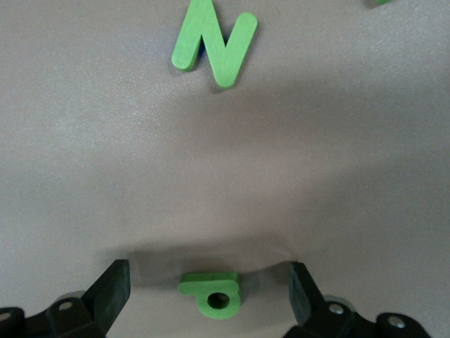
1. wrist view, how much up or down to line the jaws with the blocky green letter at (x=200, y=24) in meters? No need to be exact.
0.13 m up.
2. What depth does the camera see the blocky green letter at (x=200, y=24) at in meters? No need to be exact.
0.11 m.
